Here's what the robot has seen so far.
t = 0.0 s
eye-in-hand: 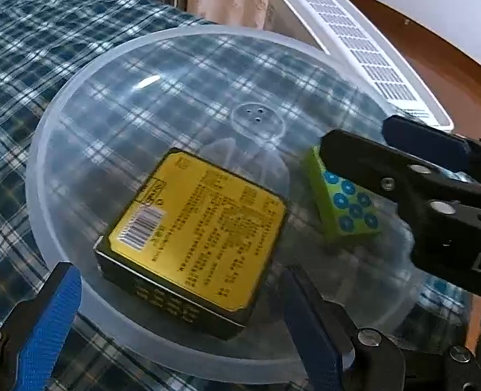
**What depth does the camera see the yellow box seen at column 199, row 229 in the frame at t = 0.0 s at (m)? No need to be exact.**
0.14

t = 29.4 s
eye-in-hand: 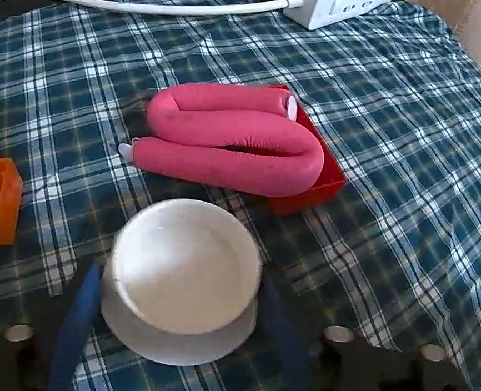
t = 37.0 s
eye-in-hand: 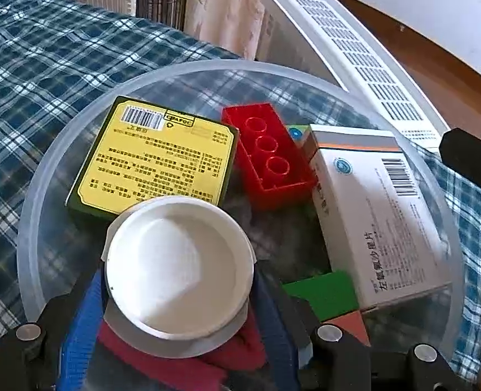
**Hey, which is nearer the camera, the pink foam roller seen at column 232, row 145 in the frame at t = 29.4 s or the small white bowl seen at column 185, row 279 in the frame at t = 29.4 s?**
small white bowl

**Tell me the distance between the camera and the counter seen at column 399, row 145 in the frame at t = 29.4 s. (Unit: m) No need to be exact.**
0.20

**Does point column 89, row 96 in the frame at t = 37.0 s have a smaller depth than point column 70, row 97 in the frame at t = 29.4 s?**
No.

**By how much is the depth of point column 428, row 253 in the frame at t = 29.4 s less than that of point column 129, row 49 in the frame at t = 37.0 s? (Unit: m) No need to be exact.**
0.09

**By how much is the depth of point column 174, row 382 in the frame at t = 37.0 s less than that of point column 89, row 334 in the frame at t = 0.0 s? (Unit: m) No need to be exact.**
0.02

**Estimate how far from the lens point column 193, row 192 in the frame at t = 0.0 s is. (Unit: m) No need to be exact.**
0.15

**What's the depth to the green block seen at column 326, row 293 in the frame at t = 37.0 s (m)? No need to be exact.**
0.14

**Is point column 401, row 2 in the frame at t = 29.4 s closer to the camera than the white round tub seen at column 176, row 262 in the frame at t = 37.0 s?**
No.

